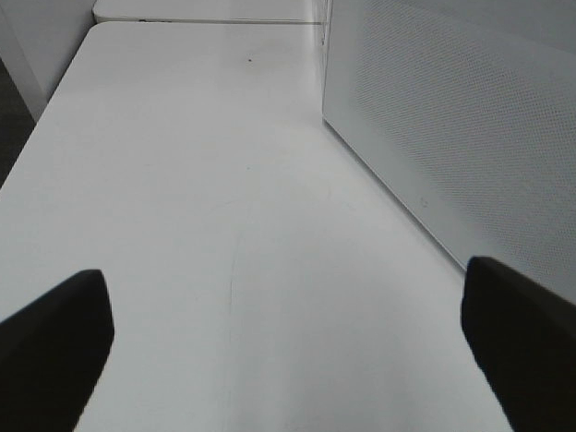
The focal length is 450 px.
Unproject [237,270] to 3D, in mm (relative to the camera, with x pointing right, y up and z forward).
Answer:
(-46, -51, 423)

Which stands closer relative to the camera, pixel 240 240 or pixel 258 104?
pixel 240 240

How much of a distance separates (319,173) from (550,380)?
0.421 metres

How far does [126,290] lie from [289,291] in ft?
0.473

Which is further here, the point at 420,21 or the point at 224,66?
the point at 224,66

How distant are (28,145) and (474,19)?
1.600 ft

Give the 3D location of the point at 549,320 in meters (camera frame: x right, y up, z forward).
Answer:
(0.050, -0.020, 0.088)

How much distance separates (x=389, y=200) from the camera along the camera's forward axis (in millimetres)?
477

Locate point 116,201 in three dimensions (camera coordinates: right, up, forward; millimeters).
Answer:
(-178, 15, 476)

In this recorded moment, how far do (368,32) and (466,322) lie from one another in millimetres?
342

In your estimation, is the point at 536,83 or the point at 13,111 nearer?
the point at 536,83

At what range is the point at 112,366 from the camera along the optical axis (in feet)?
1.205

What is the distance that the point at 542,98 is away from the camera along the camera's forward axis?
10.90 inches

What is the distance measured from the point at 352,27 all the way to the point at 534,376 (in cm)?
39.1

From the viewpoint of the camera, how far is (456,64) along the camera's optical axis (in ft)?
1.074

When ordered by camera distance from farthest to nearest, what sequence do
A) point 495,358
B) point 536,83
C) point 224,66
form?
point 224,66, point 536,83, point 495,358

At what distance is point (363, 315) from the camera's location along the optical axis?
0.395 meters

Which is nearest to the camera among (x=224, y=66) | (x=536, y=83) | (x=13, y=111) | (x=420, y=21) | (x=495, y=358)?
(x=495, y=358)

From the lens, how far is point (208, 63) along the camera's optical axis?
2.105ft

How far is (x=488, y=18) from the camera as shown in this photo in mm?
288

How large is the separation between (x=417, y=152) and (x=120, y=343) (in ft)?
0.990

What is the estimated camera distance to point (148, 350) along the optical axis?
0.376m

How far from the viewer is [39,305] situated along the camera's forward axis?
0.098 m
